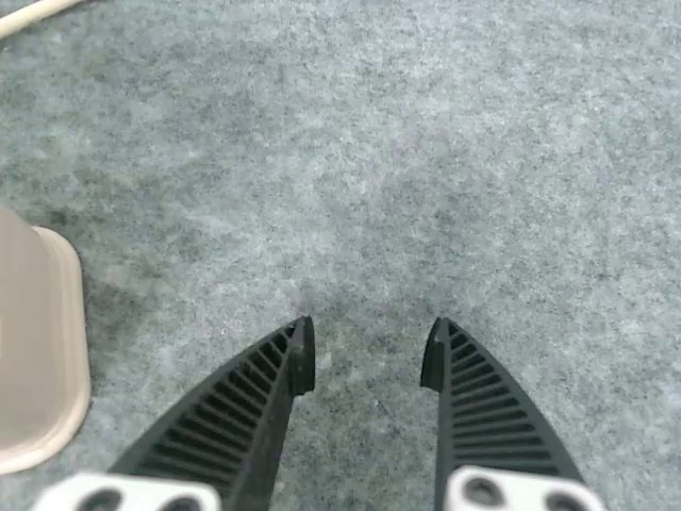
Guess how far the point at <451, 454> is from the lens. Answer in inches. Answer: 3.3 in
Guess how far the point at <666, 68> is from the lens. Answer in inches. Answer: 8.6 in
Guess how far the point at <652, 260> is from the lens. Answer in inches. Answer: 7.1 in
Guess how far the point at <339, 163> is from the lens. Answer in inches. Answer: 7.1 in
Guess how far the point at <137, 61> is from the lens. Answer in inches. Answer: 7.4 in
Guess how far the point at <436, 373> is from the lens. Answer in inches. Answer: 4.6 in
